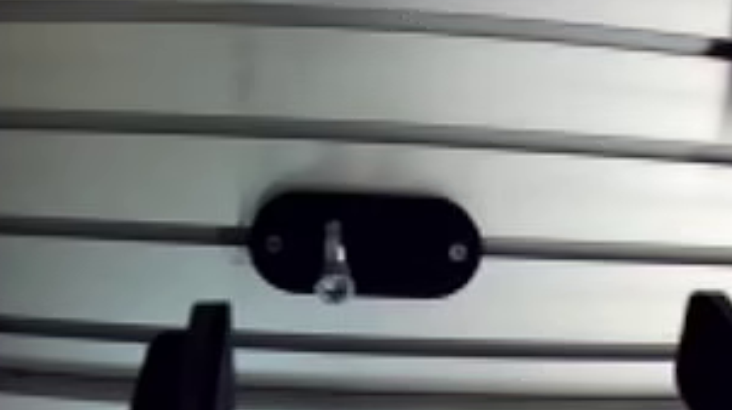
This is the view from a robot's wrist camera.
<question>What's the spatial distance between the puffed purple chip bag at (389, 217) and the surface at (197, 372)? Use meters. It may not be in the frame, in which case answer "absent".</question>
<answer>absent</answer>
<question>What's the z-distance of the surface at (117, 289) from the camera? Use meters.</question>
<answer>0.422</answer>
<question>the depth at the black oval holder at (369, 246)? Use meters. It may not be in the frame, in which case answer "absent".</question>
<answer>0.408</answer>
